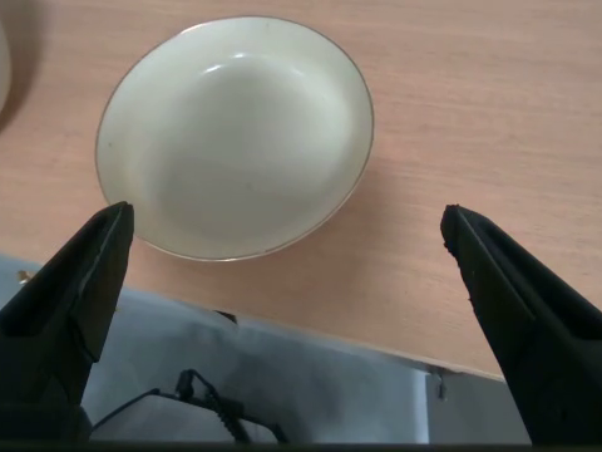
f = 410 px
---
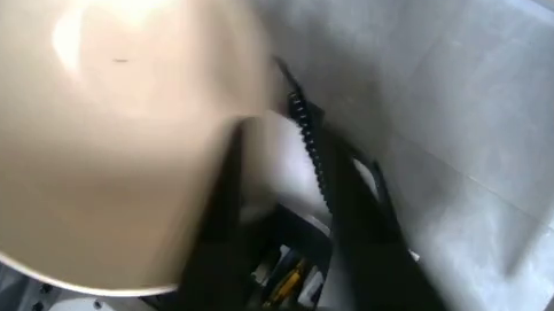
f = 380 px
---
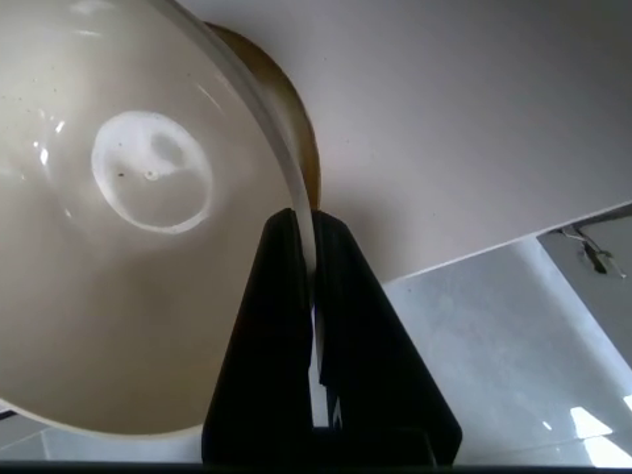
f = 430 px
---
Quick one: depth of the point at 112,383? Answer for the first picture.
Estimated at 92.9 centimeters.
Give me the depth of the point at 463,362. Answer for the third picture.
Around 57.2 centimeters.
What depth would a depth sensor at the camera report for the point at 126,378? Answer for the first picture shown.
Around 93.0 centimeters.
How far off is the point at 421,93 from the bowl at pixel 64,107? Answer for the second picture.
59.3 centimeters
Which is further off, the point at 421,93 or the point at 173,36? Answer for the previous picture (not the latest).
The more distant is the point at 421,93.
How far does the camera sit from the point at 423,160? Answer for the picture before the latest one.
Depth: 65.8 centimeters.
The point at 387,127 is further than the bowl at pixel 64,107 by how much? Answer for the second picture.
It's 49.8 centimeters deeper.
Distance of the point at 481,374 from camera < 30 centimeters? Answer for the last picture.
No
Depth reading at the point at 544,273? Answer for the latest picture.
Close to 56.5 centimeters.
